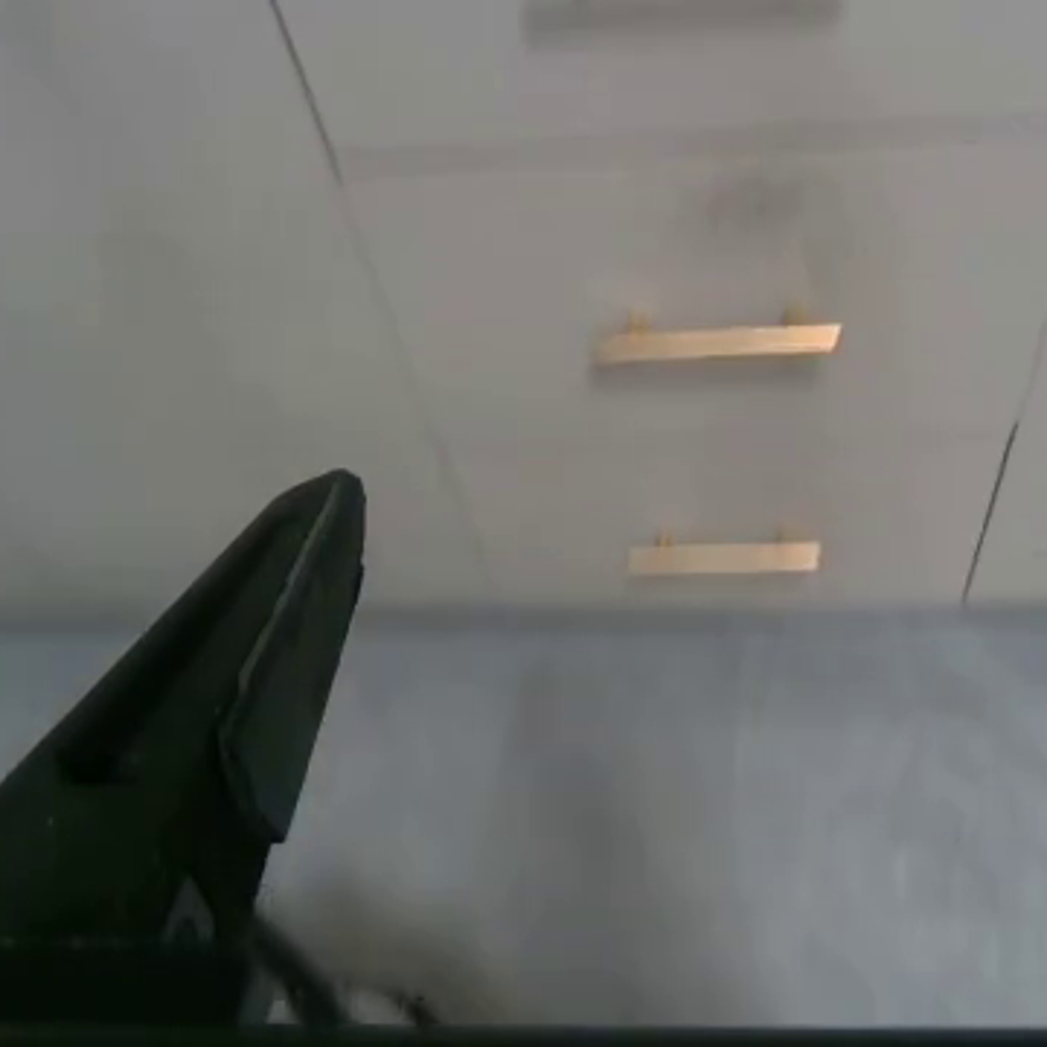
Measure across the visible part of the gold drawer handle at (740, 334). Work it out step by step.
Physical size: about 15.1 cm
Endpoints: (599, 341), (838, 330)
Size in the image = sqrt((838 - 599)^2 + (341 - 330)^2) = 239 px
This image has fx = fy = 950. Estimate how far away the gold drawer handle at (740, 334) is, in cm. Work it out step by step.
Distance from the camera = focal length * physical size / size in the image = 950 * 15.1 / 239 = 60.0 cm
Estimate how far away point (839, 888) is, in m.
0.758
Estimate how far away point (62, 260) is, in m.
0.583
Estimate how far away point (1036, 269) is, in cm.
56.9
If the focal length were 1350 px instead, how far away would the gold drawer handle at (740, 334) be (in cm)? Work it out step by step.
Distance from the camera = focal length * physical size / size in the image = 1350 * 15.1 / 239 = 85.3 cm
